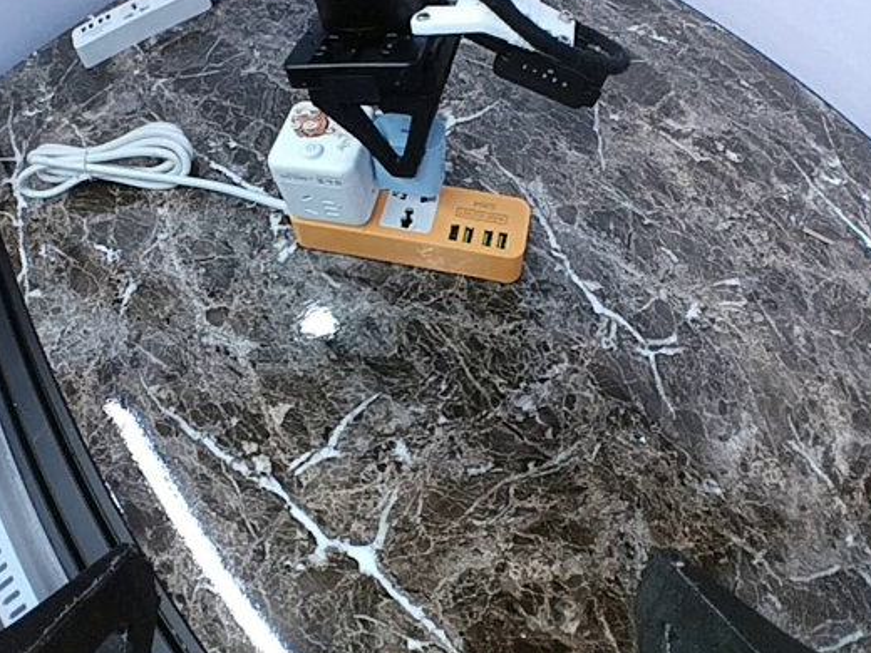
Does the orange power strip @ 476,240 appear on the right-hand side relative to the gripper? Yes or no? Yes.
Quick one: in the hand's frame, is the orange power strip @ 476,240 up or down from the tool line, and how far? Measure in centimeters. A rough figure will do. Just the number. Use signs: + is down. 4
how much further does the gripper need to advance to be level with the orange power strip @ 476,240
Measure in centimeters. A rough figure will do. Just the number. 28
